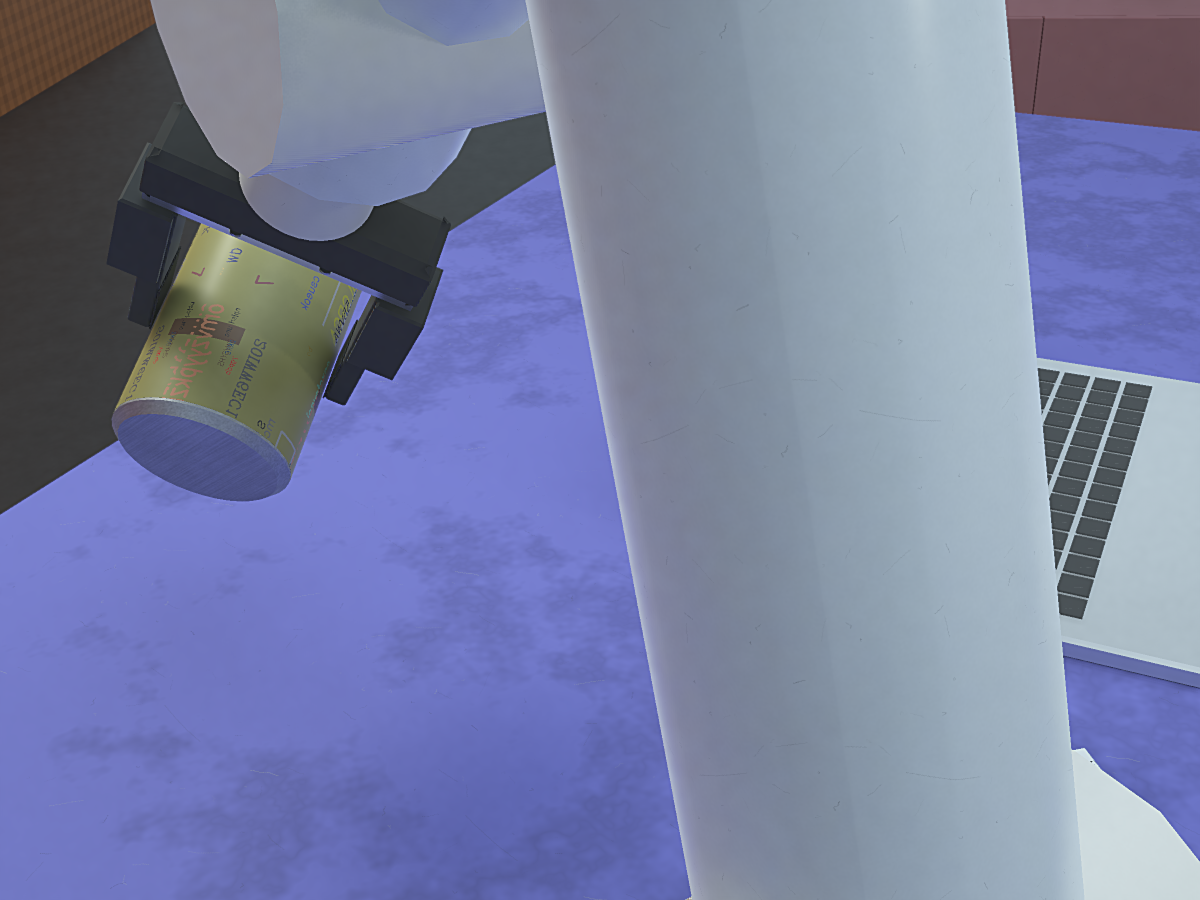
Prompt: From the camera's point of view, is the can seen at (233, 370) or the spot at pixel (851, 53) farther away?
Response: can seen at (233, 370)

Prompt: The spot at pixel (1041, 289) — depth, in cm? Round it. Leave out the unit.
Response: 106

Prompt: I want to know how far the spot at pixel (806, 259) is from the camera. (Unit: cm) Round it. Leave out the unit.
Response: 22

Prompt: From the camera's point of view, is the spot at pixel (934, 887) or the spot at pixel (1094, 451) farther away?
Response: spot at pixel (1094, 451)

Prompt: What's the distance between the spot at pixel (934, 887) and the can seen at (233, 370), in cm? Round it. Leave out the unit.
Response: 38

Prompt: What is the distance between the camera and the spot at pixel (345, 695), in cm? Round it. Leave out the unit.
Response: 68

